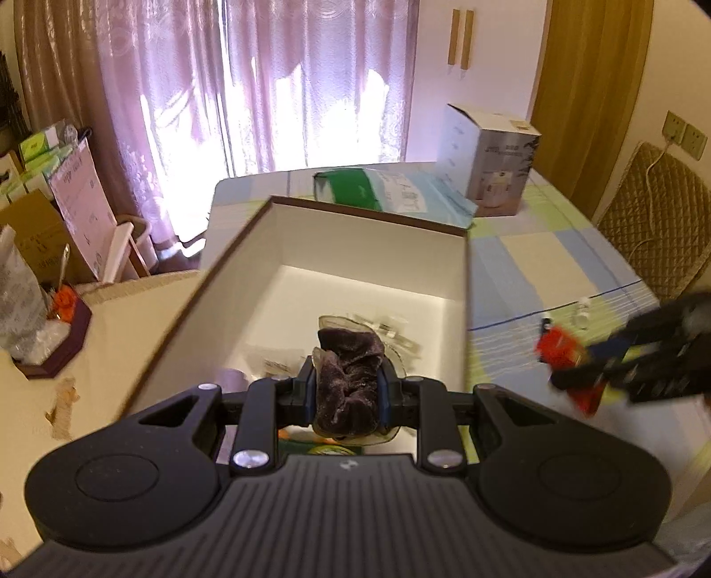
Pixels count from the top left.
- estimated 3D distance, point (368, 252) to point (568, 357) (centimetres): 29.0
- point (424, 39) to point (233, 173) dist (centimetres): 106.6
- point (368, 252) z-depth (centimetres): 42.5
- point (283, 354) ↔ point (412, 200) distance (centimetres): 34.4
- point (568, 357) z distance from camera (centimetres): 17.2
